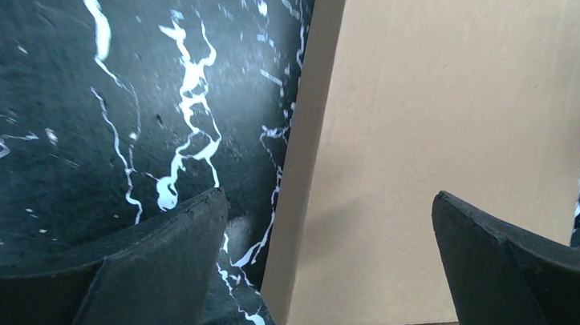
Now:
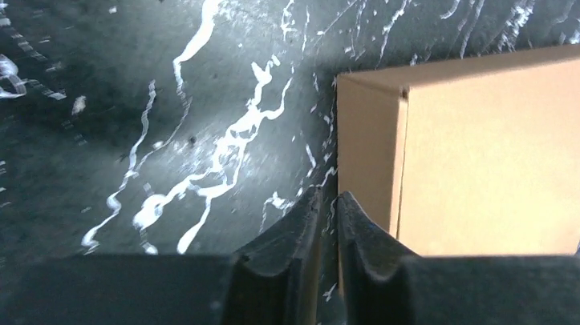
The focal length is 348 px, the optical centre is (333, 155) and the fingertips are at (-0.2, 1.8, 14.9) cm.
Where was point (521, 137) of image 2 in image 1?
out of view
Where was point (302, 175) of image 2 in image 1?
[277, 98]
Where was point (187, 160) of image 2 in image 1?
[165, 137]
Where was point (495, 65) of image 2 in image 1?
out of view
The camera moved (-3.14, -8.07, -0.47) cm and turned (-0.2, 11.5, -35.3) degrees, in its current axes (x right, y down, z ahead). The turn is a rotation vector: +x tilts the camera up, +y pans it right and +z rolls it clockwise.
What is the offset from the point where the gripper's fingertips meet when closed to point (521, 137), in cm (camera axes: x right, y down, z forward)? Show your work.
Match in image 1: out of view, so can't triangulate
Depth ≈ 23.5 cm
Right of the camera = (x − centre x) × depth / focal length = (521 − 333) × 23.5 / 348 = 12.7 cm
Down from the camera = (y − centre y) × depth / focal length = (137 − 155) × 23.5 / 348 = -1.2 cm
Offset = (right, down, depth) − fingertips = (12.7, -1.2, 23.5) − (-0.2, 1.8, 14.9) = (12.9, -3.0, 8.6) cm
Between the fingers? no
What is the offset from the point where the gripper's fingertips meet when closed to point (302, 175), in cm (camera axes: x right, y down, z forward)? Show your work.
Match in image 1: (277, 98)
Lens distortion: small
With the camera's turn undone = (277, 98) rotated by (0.2, -11.5, 35.3) degrees = (253, 50)
Parallax in y = 50 − 175 = -125 px
Pixels from centre = 50 − 155 = -105 px
Depth = (focal length × move down − pixels from centre × move ahead) / parallax = (348 × (-8.07) − (-105) × (-0.47)) / (-125) = (-2808.36 − 49.35) / (-125) = -2857.71 / (-125) = 22.9 cm
Right of the camera = (x − centre x) × depth / focal length = (302 − 333) × 22.9 / 348 = -2.0 cm
Down from the camera = (y − centre y) × depth / focal length = (175 − 155) × 22.9 / 348 = 1.3 cm
Offset = (right, down, depth) − fingertips = (-2.0, 1.3, 22.9) − (-0.2, 1.8, 14.9) = (-1.8, -0.5, 8.0) cm
Between the fingers? no
